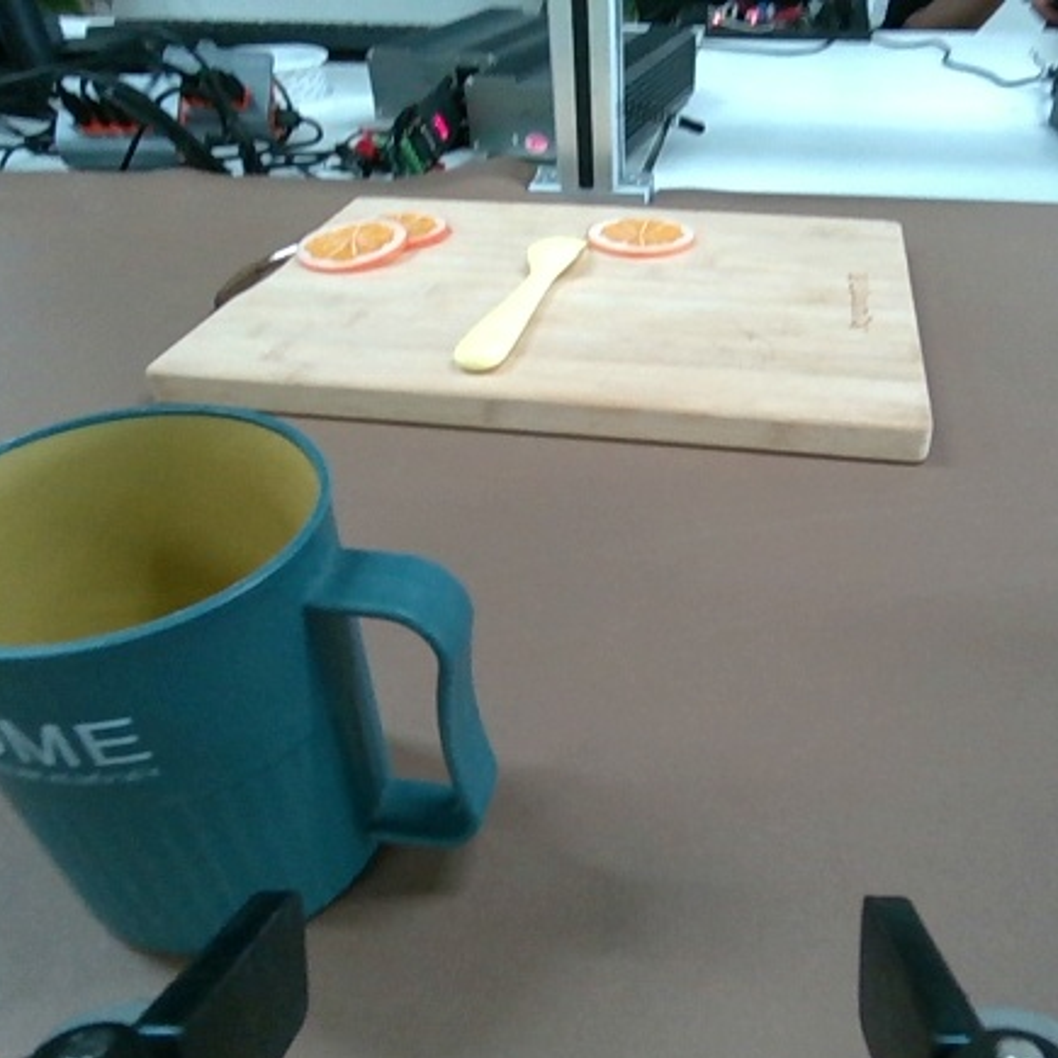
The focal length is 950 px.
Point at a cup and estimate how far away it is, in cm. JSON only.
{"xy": [125, 597], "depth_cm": 22.9}
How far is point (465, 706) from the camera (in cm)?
20.0
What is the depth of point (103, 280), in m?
0.52
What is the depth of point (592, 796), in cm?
24.6
